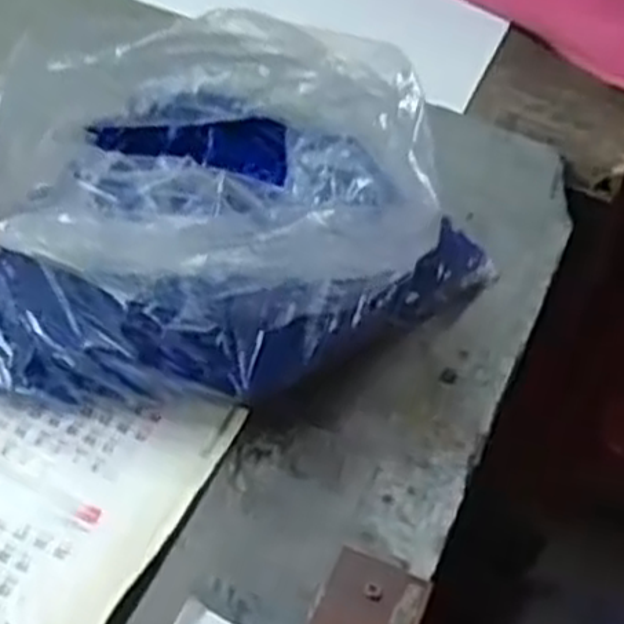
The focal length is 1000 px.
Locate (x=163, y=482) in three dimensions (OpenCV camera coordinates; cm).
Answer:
(-6.0, 6.9, 40.5)

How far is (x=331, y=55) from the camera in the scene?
470 millimetres

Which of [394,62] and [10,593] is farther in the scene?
[394,62]

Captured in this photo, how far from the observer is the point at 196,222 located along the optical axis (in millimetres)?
389

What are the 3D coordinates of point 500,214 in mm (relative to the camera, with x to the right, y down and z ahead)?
(100, -52, 537)

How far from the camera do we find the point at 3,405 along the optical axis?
41.9 centimetres

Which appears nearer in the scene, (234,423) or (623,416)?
(234,423)

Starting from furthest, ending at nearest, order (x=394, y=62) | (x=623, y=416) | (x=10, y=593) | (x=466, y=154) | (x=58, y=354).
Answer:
(x=623, y=416) → (x=466, y=154) → (x=394, y=62) → (x=58, y=354) → (x=10, y=593)

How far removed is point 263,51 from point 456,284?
0.477 feet

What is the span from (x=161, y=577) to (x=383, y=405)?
0.123 m

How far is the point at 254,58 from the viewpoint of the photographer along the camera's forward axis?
0.481m

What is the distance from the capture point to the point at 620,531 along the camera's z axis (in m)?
1.082

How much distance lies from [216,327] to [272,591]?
0.104 m

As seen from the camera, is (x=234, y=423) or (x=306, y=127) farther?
(x=306, y=127)

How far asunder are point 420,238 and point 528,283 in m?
0.097

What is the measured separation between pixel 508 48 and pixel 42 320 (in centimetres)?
40.5

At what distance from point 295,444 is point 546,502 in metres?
0.691

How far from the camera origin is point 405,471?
422 mm

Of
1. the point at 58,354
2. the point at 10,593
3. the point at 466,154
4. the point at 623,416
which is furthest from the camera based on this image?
the point at 623,416

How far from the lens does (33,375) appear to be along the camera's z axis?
0.415 m

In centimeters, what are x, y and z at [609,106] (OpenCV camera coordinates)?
(18.6, -12.9, 63.6)

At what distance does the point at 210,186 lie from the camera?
39.2 centimetres

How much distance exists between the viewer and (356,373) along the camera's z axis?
45.5 centimetres
